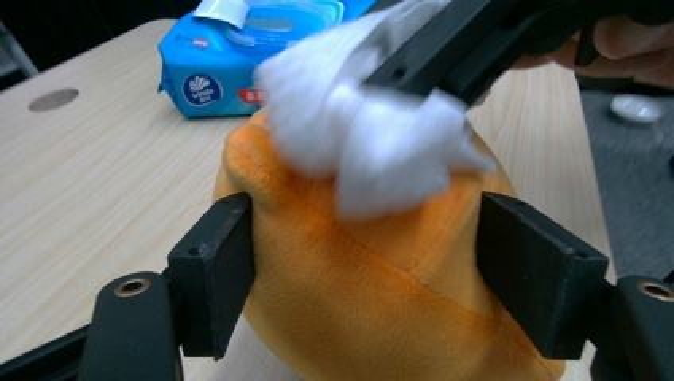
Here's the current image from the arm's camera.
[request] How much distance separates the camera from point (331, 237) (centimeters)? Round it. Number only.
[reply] 9
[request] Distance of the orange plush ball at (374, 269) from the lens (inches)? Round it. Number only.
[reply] 3
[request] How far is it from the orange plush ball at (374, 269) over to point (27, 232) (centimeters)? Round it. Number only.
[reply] 26
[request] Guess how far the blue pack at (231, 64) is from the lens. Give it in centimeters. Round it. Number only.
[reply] 28
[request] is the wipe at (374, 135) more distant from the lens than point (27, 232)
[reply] No
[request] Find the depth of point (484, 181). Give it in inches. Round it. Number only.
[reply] 3
